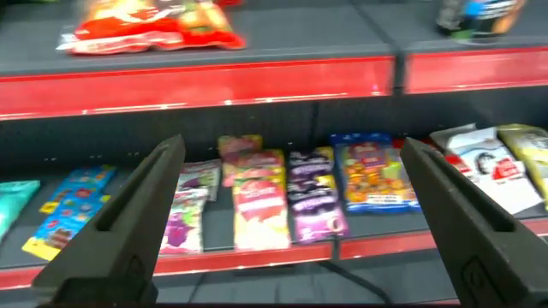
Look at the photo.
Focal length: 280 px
(1) which of the surface at 149,97 and the surface at 226,212 does the camera see from farther away
1) the surface at 226,212
2) the surface at 149,97
Solution: 1
(2) Which lies at a shorter distance from the camera: the surface at 85,56 or the surface at 401,136?
1) the surface at 85,56
2) the surface at 401,136
Solution: 1
(3) camera to the surface at 292,14 distance pls
1) 371 millimeters
2) 691 millimeters
3) 199 millimeters
4) 1290 millimeters
Solution: 1
(4) Which of the surface at 135,156 and the surface at 185,201 is at the front, depth-wise?
1) the surface at 135,156
2) the surface at 185,201
Solution: 2
(5) Please determine how far apart the surface at 85,56 and the surface at 226,212 are.
1) 205 millimeters
2) 421 millimeters
Solution: 2
(6) Judging from the image, how far is the surface at 135,156 from the surface at 292,14?
1) 263 millimeters
2) 1198 millimeters
3) 562 millimeters
Solution: 3
(7) dist the surface at 149,97 to the surface at 185,201?
1) 380 millimeters
2) 222 millimeters
Solution: 1
